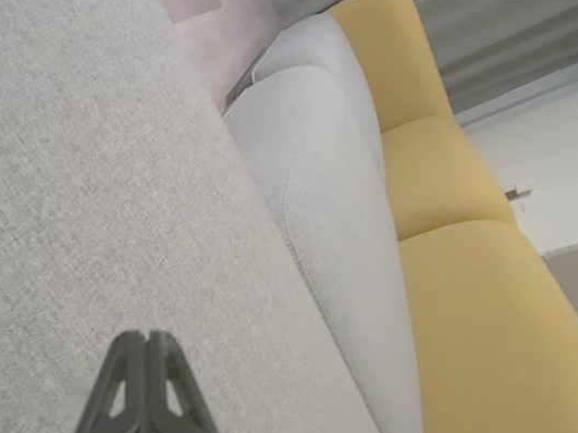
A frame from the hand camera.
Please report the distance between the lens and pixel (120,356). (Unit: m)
About 0.09 m
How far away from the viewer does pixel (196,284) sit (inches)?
About 10 in
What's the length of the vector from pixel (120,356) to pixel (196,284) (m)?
About 0.16 m
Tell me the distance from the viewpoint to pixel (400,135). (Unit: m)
About 2.72 m
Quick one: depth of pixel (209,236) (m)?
About 0.28 m
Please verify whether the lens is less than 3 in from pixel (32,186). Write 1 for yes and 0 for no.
0
